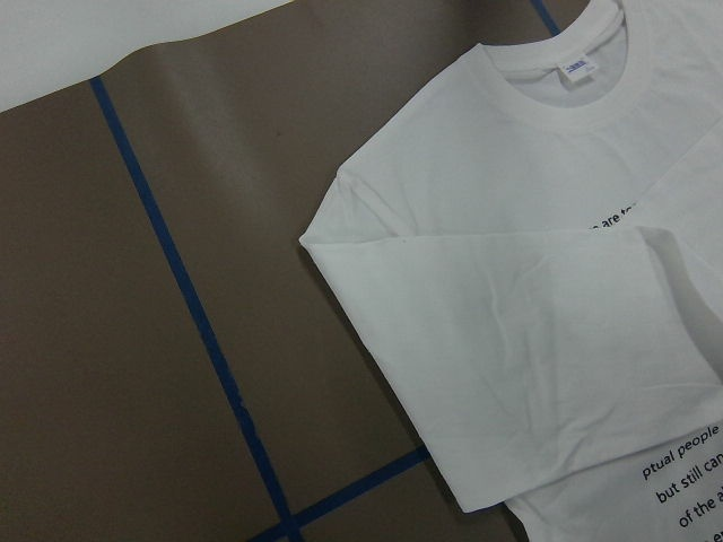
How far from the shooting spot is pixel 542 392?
40.8cm

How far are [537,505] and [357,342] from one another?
0.588 ft

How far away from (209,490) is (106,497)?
73 mm

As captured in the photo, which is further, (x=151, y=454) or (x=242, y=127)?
(x=242, y=127)

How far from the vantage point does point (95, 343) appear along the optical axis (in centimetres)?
40.1

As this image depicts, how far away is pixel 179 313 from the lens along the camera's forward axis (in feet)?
1.344

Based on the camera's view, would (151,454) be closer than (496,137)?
Yes

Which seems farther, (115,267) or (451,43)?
(451,43)

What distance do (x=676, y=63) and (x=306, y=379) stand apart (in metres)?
0.447

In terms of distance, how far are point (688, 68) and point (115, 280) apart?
54.4 centimetres

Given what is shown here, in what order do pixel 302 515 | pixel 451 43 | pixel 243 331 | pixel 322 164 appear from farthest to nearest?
pixel 451 43
pixel 322 164
pixel 243 331
pixel 302 515

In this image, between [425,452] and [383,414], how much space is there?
0.041 m

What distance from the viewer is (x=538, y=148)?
0.461 metres

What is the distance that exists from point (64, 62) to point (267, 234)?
1.131 ft

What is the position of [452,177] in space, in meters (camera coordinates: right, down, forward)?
(0.077, -0.083, 0.450)

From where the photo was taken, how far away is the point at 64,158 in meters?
0.434

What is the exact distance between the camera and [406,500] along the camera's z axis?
0.387m

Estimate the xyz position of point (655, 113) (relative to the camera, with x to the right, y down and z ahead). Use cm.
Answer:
(26.7, -14.7, 47.7)

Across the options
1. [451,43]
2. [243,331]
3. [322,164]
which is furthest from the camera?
[451,43]

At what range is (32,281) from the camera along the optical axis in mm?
409

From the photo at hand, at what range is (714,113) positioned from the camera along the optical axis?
481mm

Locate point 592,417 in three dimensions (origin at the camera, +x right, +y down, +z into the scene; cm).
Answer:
(17.8, 11.1, 40.5)

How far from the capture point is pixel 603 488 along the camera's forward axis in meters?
0.395
